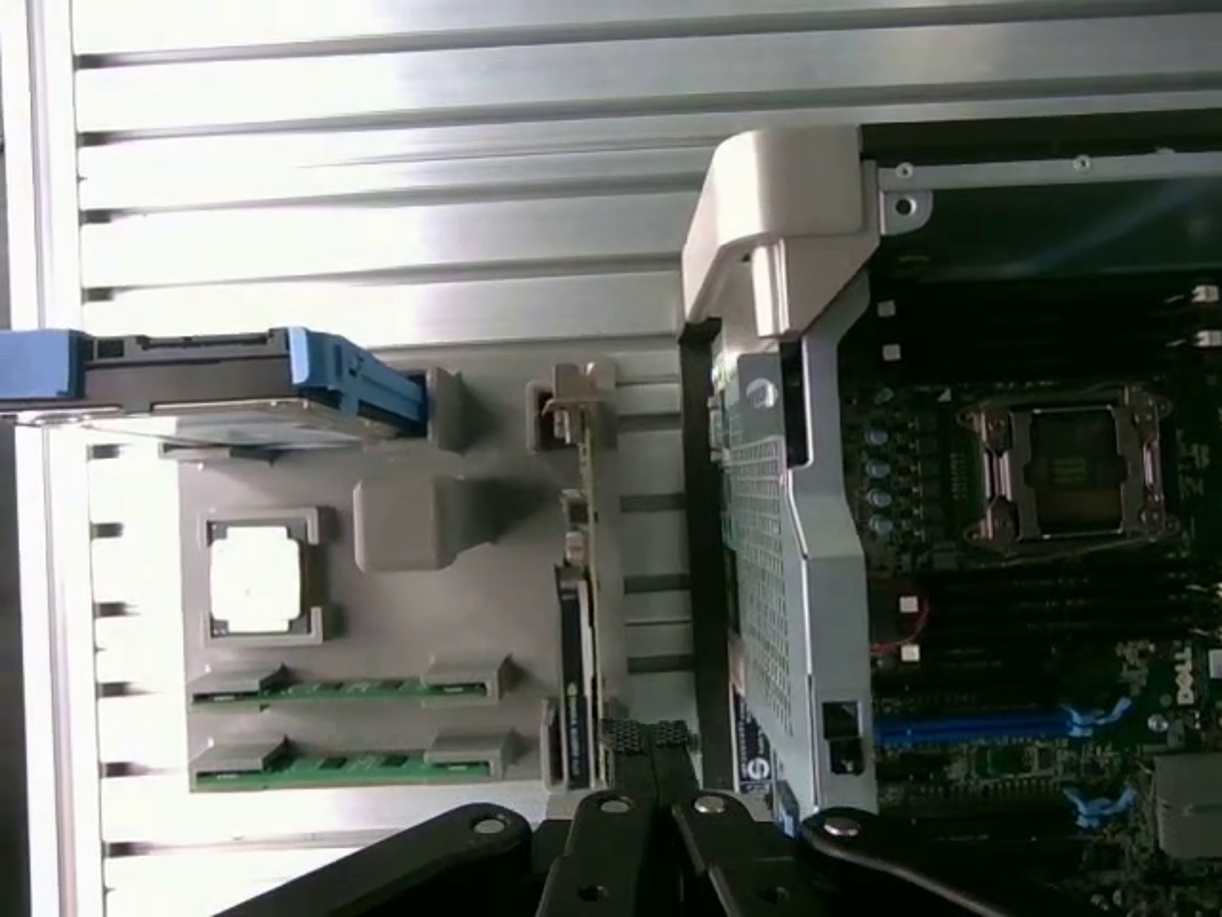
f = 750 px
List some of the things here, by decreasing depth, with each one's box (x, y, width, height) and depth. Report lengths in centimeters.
1. computer motherboard: [840, 275, 382, 640], 35.0 cm
2. green RAM stick: [191, 678, 298, 31], 34.9 cm
3. green RAM stick: [195, 753, 296, 38], 34.8 cm
4. blue hard drive caddy: [0, 327, 428, 122], 22.0 cm

